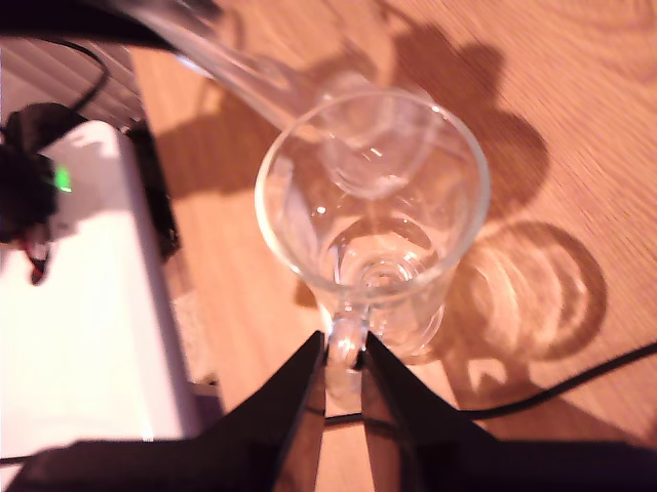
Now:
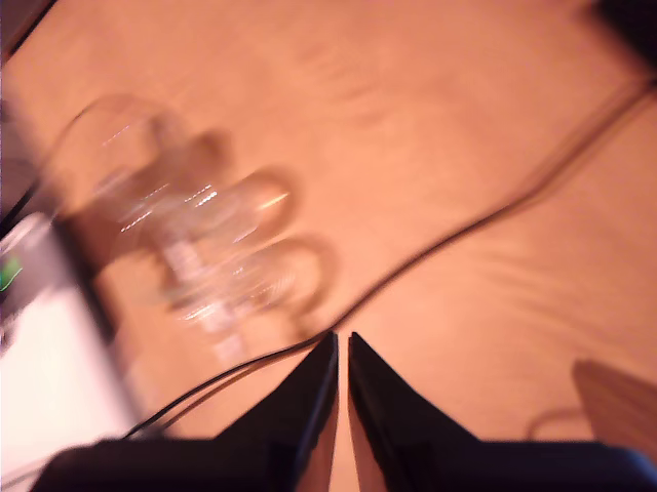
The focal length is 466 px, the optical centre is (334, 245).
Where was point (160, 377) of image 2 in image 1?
[240, 387]
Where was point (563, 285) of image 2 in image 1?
out of view
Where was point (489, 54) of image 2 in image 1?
out of view
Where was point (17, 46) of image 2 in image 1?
out of view
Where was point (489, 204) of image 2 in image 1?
out of view
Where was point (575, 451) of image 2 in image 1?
on the gripper
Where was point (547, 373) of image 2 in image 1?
out of view
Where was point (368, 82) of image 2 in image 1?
out of view
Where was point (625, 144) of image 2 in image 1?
out of view
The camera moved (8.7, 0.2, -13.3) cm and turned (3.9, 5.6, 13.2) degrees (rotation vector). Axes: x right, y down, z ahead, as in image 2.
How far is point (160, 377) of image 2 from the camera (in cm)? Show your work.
Same point in image 1: (240, 387)
Lens distortion: small
Without the rotation = (240, 387) rotated by (-3.9, -5.6, -13.2) degrees = (230, 450)
Parallax in y = 450 - 377 = 73 px
Pixels from centre = 450 - 245 = 205 px
Depth = (focal length · move down - pixels from centre · move ahead) / parallax = (466 · 0.2 - 205 · (-13.3)) / 73 = (93.2 - (-2726.5)) / 73 = 2819.7 / 73 = 38.6 cm
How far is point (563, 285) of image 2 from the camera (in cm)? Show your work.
Same point in image 1: out of view, so can't triangulate
Depth ≈ 30.3 cm
